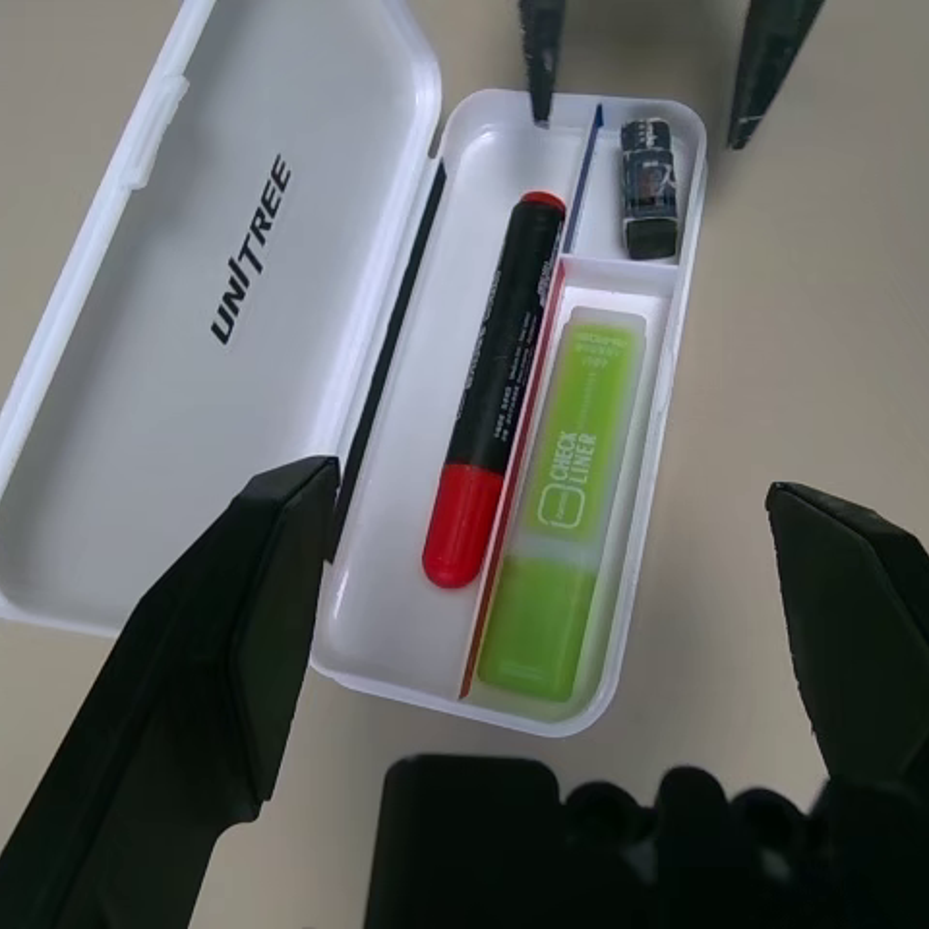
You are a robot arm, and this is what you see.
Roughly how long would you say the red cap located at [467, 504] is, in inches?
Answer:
1.3
